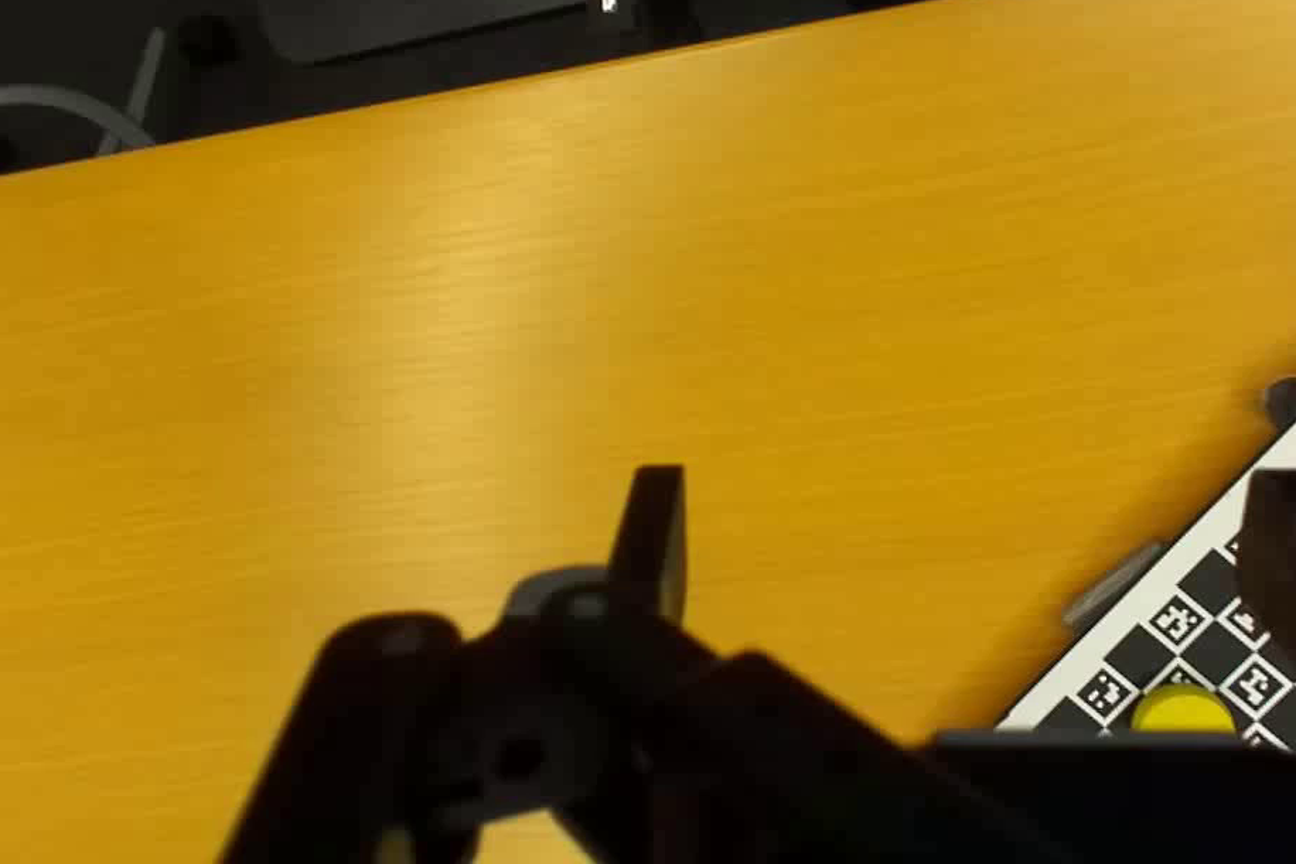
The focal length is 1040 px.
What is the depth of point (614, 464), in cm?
44.5
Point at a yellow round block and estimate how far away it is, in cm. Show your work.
Pixel: (1179, 710)
Edges: (1136, 707), (1227, 709)
Span in the image = sqrt((1227 - 1136)^2 + (709 - 707)^2) = 91 px
Actual span ≈ 3.3 cm
Distance = focal length * actual span / span in the image = 1040 * 3.3 / 91 = 37.7 cm
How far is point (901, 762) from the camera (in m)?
0.09
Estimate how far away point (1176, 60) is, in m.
0.39
